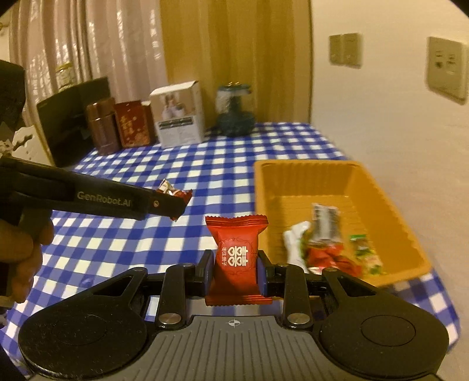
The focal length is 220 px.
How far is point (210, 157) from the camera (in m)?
0.569
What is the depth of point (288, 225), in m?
0.345
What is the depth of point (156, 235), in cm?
35.0
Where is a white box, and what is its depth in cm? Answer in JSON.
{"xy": [176, 105], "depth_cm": 57.6}
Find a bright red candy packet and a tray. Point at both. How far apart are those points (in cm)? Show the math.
Bright red candy packet: at (233, 286), depth ~ 12.4 cm
Tray: at (287, 185), depth ~ 39.9 cm
Offset in the image plane ~ 12.9 cm
Depth offset = 39.9 - 12.4 = 27.5 cm
Total distance = sqrt(offset in the image plane**2 + depth offset**2) = sqrt(12.9**2 + 27.5**2) = 30.4 cm
